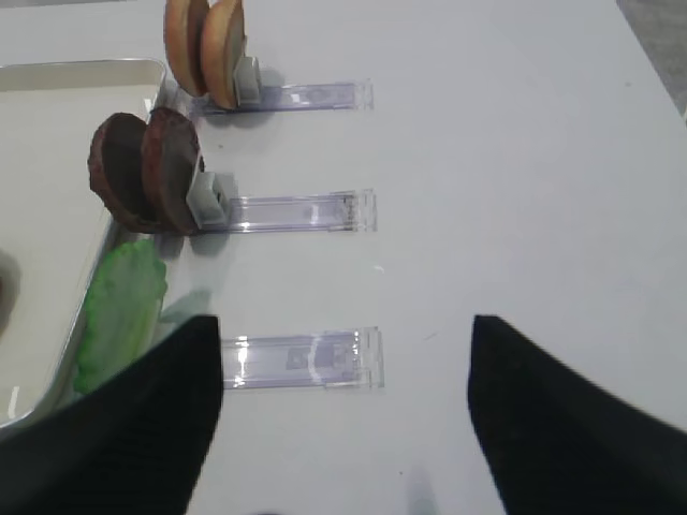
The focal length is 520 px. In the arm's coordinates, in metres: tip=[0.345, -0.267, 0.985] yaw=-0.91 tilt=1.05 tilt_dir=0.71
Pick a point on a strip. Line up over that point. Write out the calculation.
Strip: pixel (302, 359)
Spot straight below the gripper: below the picture
Error right in the picture: about -0.043 m
Error up in the picture: about 0.096 m
Picture right, in the arm's axes = (cos(yaw), sin(yaw)) = (cos(-0.91), sin(-0.91)) = (0.614, -0.790)
Picture up, in the arm's axes = (-sin(yaw), cos(yaw)) = (0.790, 0.614)
Move = error right * picture right + error up * picture up = -0.043 * (0.614, -0.790) + 0.096 * (0.790, 0.614) = (0.049, 0.093) m
Target = tip + move = (0.345, -0.267) + (0.049, 0.093) = (0.394, -0.174) m
Distance to move = sqrt(0.049^2 + 0.093^2) = 0.105 m
Lined up before the move (within 0.02 m)? 0.105 >= 0.02, so no
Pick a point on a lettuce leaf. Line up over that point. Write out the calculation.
Lettuce leaf: pixel (123, 311)
Spot straight below the gripper: below the picture
Error right in the picture: about -0.131 m
Error up in the picture: about 0.093 m
Picture right, in the arm's axes = (cos(yaw), sin(yaw)) = (cos(-0.91), sin(-0.91)) = (0.614, -0.790)
Picture up, in the arm's axes = (-sin(yaw), cos(yaw)) = (0.790, 0.614)
Move = error right * picture right + error up * picture up = -0.131 * (0.614, -0.790) + 0.093 * (0.790, 0.614) = (-0.007, 0.161) m
Target = tip + move = (0.345, -0.267) + (-0.007, 0.161) = (0.338, -0.106) m
Distance to move = sqrt((-0.007)^2 + 0.161^2) = 0.161 m
Lined up before the move (within 0.02 m)? 0.161 >= 0.02, so no
